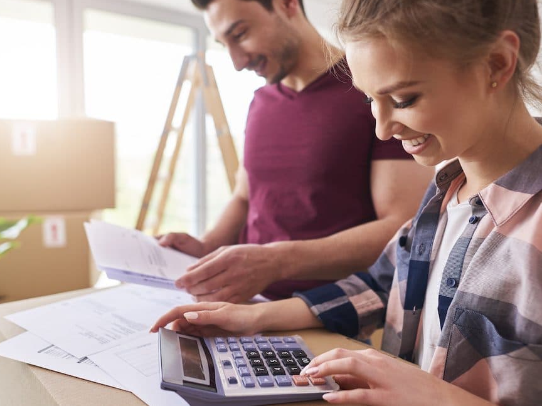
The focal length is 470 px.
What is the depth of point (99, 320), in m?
0.713
